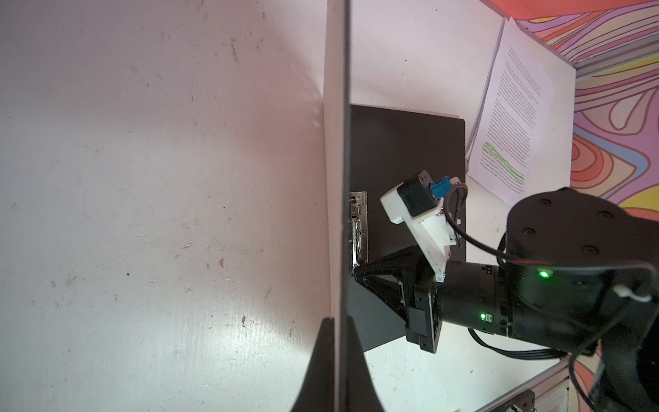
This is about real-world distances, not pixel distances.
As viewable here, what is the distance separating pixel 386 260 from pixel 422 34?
0.318m

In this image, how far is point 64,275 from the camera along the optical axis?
0.595 ft

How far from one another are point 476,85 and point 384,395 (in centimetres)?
49.4

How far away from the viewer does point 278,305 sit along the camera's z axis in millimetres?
258

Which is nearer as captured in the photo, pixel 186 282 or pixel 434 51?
pixel 186 282

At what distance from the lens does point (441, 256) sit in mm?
218

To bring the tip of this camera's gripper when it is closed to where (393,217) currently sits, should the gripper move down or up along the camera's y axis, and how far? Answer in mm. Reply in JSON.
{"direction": "up", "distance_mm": 37}

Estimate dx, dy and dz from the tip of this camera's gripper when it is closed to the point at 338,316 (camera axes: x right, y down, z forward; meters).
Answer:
(0.004, -0.009, -0.002)

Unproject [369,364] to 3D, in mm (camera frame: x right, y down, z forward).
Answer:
(53, 208, 318)

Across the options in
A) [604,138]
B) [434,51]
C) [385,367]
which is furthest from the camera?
[604,138]

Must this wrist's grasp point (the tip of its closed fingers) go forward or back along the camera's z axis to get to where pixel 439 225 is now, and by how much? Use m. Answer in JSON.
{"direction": "forward", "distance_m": 0.116}

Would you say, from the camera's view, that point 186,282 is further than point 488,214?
No

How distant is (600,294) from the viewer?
14.3 cm

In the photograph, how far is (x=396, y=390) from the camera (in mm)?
342

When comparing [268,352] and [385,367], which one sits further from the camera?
[385,367]

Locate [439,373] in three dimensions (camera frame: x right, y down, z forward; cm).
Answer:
(18.1, 26.6, 38.4)

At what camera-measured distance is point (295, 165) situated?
0.860 feet

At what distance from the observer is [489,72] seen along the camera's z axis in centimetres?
42.3

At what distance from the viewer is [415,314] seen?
220 millimetres

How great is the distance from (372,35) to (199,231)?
12.12 inches

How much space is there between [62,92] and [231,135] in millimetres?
122

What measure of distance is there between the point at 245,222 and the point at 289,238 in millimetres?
51

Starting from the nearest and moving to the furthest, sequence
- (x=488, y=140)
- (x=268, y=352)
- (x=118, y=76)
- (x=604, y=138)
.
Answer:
1. (x=118, y=76)
2. (x=268, y=352)
3. (x=488, y=140)
4. (x=604, y=138)

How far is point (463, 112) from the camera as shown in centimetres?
39.2

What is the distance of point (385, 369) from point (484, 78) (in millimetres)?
486

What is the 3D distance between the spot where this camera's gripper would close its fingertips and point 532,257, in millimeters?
137

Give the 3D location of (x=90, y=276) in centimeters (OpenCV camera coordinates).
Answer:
(-19.7, 5.6, 18.8)
